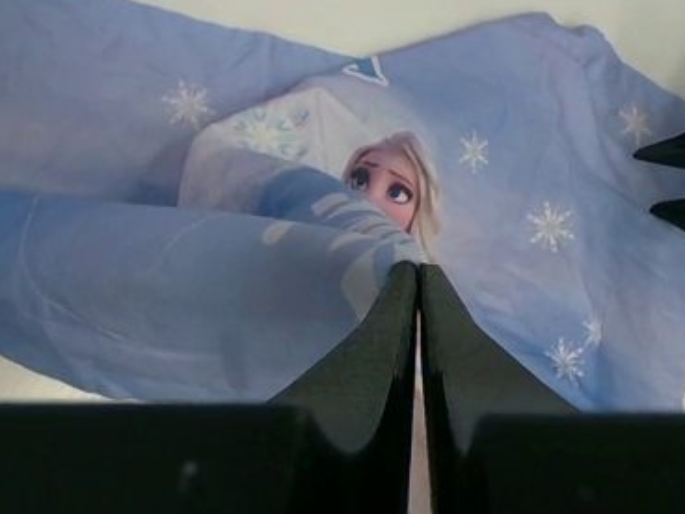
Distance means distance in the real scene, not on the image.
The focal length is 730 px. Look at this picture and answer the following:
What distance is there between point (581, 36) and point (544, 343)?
292mm

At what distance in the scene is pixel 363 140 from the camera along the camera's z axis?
1.781ft

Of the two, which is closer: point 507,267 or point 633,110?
point 507,267

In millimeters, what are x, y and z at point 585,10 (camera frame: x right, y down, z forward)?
(236, -240, 673)

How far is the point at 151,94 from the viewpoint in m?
0.494

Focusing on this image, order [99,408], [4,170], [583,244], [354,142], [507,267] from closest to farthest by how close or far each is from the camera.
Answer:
[99,408], [4,170], [354,142], [507,267], [583,244]

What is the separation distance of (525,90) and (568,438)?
0.621 meters

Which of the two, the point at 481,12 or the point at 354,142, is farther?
the point at 481,12

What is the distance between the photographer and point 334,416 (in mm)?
78

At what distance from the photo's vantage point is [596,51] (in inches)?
26.10

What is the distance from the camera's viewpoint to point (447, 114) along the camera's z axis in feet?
1.898

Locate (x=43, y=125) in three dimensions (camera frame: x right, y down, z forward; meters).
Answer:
(-0.182, -0.082, 0.467)

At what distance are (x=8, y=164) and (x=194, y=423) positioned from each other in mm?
467

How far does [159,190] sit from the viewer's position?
488mm

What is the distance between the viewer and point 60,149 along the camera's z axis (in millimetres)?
470

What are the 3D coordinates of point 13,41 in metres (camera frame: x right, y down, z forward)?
(-0.202, -0.134, 0.466)

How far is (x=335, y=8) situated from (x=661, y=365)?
432mm

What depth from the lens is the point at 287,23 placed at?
0.539m

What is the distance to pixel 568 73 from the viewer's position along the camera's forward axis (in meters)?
0.642

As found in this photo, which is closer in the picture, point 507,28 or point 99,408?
point 99,408

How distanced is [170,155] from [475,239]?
0.239 metres

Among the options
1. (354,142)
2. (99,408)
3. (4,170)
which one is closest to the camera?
(99,408)

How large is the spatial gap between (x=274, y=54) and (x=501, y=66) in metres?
0.203
